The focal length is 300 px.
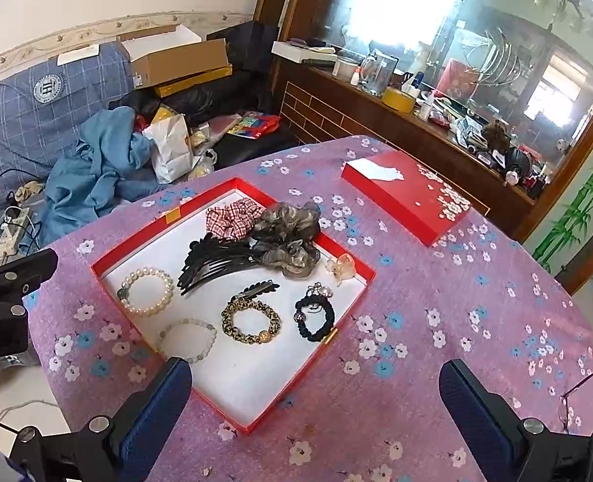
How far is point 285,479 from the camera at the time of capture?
0.712 feet

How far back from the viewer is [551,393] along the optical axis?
332mm

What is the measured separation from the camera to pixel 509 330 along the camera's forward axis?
41.9 centimetres

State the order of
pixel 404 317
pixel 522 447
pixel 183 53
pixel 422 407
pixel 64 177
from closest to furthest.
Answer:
pixel 522 447
pixel 422 407
pixel 404 317
pixel 64 177
pixel 183 53

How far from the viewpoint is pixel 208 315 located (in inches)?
12.76

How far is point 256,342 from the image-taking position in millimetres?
311

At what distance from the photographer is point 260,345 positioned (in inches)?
12.32

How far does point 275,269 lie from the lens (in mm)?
393

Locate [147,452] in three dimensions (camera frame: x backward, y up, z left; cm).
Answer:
(-6.3, -5.9, 4.4)

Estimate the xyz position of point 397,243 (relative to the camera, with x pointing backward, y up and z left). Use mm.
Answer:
(-504, -2, -175)

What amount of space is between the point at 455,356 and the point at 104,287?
476 millimetres

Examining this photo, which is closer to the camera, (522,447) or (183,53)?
(522,447)

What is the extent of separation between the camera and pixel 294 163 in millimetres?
601

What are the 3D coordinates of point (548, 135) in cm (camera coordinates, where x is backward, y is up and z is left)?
(-68.4, 37.7, -80.7)

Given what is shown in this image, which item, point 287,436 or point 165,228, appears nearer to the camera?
point 287,436

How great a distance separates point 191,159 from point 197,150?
0.300 feet

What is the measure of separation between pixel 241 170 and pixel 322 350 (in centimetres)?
36.3

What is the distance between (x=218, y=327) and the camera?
0.32 meters

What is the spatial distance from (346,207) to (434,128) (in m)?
0.55

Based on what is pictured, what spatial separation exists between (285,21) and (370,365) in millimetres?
1410

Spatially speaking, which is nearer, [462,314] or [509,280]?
[462,314]

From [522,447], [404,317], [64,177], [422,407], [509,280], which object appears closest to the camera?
[522,447]

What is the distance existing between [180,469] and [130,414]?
0.21m
